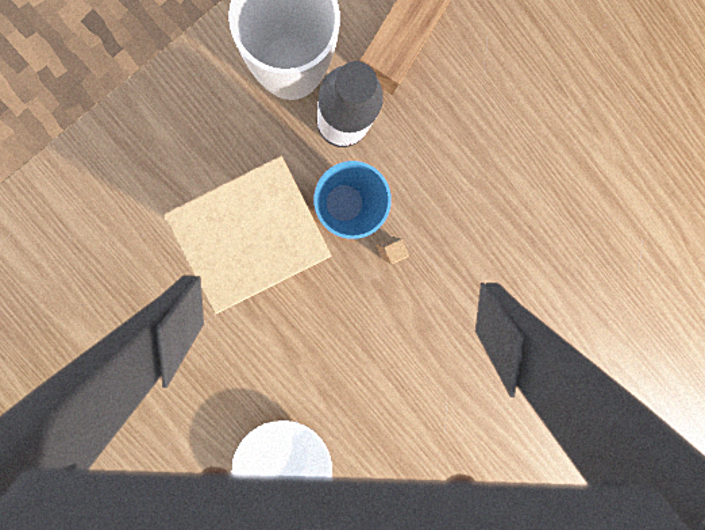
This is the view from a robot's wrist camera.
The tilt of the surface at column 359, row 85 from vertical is 90°.
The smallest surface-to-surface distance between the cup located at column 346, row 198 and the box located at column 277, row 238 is 0.5 cm.
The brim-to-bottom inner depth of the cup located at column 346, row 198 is 9.9 cm.
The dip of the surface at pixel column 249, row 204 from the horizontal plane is 0°.
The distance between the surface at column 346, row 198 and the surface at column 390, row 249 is 8.1 cm.
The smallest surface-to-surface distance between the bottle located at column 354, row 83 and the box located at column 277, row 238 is 5.2 cm.
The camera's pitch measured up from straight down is 7°.
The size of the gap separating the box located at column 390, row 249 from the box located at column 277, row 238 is 5.5 cm.
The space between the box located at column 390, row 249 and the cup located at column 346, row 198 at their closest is 2.4 cm.
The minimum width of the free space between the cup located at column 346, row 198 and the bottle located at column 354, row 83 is 2.5 cm.
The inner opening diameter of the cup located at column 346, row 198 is 5.9 cm.
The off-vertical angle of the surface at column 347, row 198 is 90°.
